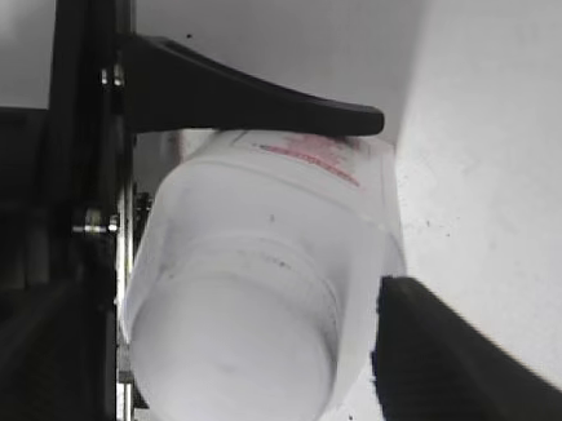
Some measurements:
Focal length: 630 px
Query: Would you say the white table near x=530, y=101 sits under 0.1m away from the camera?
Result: no
